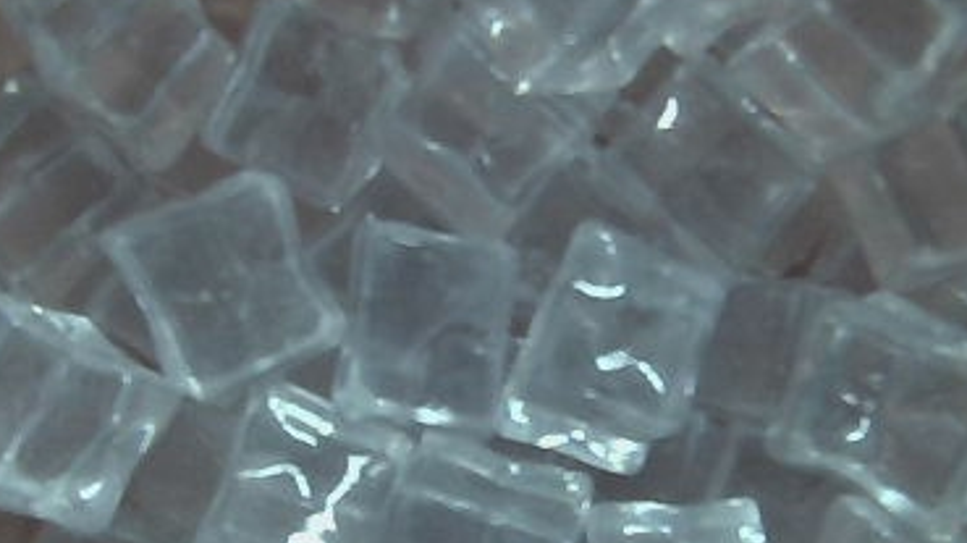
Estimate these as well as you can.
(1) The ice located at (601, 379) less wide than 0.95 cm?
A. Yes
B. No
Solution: B. No
